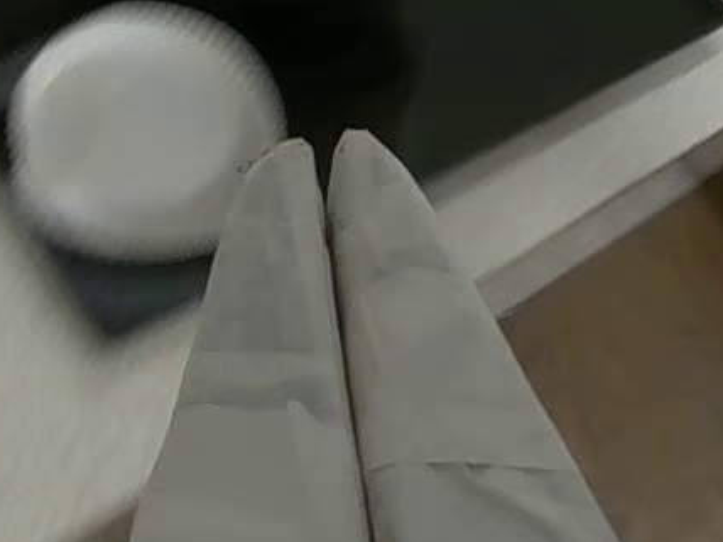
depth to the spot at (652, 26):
54 cm.
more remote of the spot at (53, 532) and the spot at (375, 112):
The spot at (375, 112).
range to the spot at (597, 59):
53 cm.
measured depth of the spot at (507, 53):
51 cm.
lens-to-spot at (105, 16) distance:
43 cm.
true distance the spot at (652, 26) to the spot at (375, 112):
16 cm.
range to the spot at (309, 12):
47 cm.
